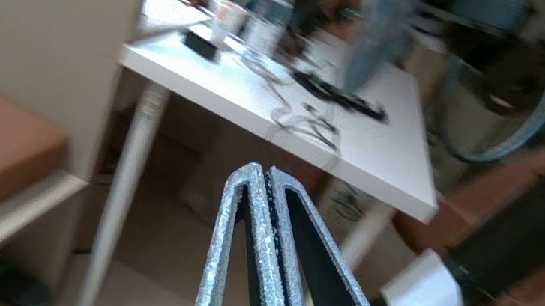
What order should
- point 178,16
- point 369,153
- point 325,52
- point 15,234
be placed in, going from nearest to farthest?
point 15,234 < point 369,153 < point 178,16 < point 325,52

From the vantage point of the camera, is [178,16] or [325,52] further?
[325,52]

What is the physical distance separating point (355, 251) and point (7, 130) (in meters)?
0.67

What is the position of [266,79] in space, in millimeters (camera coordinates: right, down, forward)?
(-16, -149, 1031)

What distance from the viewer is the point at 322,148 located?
844 mm

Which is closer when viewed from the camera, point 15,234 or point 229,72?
point 15,234

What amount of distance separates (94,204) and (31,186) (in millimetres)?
440

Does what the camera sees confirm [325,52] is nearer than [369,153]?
No

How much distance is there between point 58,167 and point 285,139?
0.47m

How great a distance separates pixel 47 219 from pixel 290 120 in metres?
0.58

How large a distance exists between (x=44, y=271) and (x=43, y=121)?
1.272 feet

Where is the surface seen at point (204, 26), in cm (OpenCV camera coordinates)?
(-15.8, -28.4, 112.7)

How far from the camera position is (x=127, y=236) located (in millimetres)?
1526

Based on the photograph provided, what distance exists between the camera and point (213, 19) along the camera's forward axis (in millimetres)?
1120

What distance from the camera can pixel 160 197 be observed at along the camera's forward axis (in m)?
1.81

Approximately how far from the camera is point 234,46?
3.743ft

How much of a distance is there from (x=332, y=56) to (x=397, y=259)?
1.13 m

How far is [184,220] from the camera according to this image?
5.754ft

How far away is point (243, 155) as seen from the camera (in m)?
1.79

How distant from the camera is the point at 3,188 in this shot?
2.572ft

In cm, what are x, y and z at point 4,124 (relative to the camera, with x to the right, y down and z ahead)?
(-48.9, -5.4, 85.3)

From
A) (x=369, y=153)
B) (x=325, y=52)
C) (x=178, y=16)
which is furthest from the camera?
(x=325, y=52)

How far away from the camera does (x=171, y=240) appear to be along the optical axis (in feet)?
5.31
